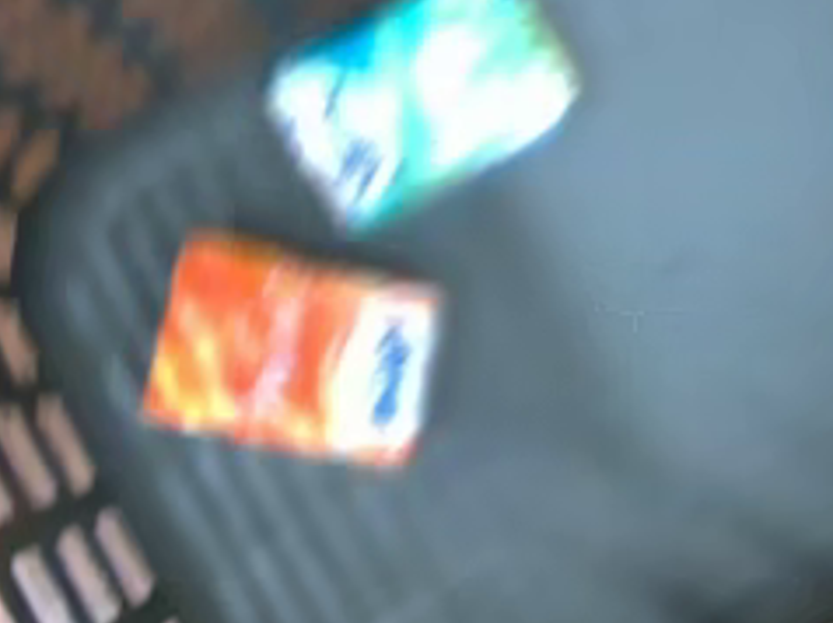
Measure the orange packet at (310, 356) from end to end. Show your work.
Actual span: about 7.4 cm
Opposite edges: (166, 322), (424, 384)
Span in the image = sqrt((424 - 166)^2 + (384 - 322)^2) = 265 px
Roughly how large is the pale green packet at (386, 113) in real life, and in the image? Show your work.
Actual span: about 8.2 cm
Opposite edges: (298, 163), (548, 23)
Span in the image = sqrt((548 - 298)^2 + (163 - 23)^2) = 287 px
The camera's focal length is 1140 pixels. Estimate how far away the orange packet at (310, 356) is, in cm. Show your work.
Depth = focal length * actual span / span in the image = 1140 * 7.4 / 265 = 31.8 cm
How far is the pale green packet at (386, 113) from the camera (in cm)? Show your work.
Depth = focal length * actual span / span in the image = 1140 * 8.2 / 287 = 32.6 cm
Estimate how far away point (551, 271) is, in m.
0.353
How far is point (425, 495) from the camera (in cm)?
34.8
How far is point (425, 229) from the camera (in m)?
0.349
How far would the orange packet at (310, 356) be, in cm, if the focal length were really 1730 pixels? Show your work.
Depth = focal length * actual span / span in the image = 1730 * 7.4 / 265 = 48.3 cm
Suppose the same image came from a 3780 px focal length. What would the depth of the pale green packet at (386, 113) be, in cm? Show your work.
Depth = focal length * actual span / span in the image = 3780 * 8.2 / 287 = 108.0 cm
